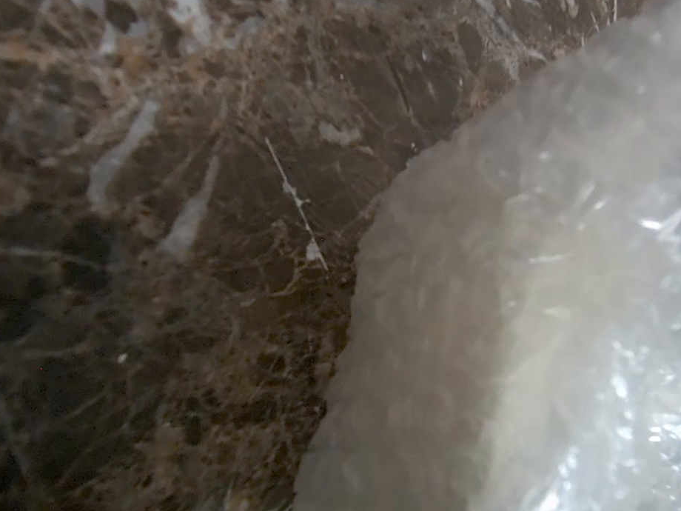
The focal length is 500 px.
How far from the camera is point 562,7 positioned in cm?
24.8

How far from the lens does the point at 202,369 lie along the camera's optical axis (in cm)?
11.1

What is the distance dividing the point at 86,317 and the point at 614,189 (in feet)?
0.307

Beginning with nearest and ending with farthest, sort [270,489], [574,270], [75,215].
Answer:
[574,270]
[75,215]
[270,489]

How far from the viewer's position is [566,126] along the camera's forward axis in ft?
0.260

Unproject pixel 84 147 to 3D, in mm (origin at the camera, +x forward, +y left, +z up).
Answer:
(98, 46, 18)

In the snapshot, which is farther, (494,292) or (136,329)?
(136,329)

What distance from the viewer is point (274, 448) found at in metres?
0.122

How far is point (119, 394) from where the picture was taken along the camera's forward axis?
0.325 ft

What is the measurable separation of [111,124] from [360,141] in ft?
0.221

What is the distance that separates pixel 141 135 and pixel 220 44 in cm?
2.8

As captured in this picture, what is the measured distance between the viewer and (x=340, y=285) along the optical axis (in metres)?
0.139

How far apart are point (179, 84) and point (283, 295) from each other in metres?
0.049

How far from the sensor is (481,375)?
0.230 feet

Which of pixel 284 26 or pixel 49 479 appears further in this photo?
pixel 284 26

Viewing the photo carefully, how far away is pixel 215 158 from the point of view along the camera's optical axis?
4.55 inches

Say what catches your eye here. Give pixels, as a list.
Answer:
- cream bowl [456,388]

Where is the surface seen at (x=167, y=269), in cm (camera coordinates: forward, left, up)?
(10.7, 3.5, -0.3)
